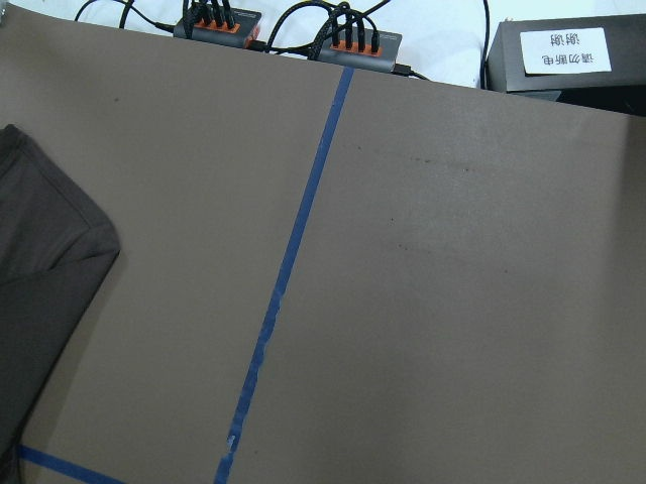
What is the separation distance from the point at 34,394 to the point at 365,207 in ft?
1.045

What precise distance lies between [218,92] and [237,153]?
0.069m

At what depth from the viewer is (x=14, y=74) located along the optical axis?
482 mm

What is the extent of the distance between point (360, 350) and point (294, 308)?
6.4cm

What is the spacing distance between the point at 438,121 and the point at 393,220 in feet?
0.330

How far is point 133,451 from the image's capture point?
14.61 inches

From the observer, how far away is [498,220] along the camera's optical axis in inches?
15.24

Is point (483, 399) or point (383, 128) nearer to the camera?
point (483, 399)

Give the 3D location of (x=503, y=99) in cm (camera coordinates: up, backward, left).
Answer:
(12.5, -41.3, -15.9)

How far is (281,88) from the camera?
0.442m

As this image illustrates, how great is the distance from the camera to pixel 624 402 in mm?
342

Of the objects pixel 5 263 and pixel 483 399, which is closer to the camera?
pixel 483 399

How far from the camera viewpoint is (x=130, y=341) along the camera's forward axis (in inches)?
15.56

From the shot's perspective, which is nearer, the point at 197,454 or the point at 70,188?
the point at 197,454

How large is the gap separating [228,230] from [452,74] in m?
0.319

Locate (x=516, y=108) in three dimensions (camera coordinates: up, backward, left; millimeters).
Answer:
(116, -410, -169)

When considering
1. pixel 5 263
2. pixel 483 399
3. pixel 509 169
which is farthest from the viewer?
pixel 5 263

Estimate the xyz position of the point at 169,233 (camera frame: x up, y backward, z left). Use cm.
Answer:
(0.6, -41.7, 13.9)

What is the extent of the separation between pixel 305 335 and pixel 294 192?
0.125 metres

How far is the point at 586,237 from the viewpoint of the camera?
0.375 m

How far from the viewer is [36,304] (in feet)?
1.352

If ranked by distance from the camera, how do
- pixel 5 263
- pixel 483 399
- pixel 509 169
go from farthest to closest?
pixel 5 263 > pixel 509 169 > pixel 483 399

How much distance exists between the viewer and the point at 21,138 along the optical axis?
1.498 ft
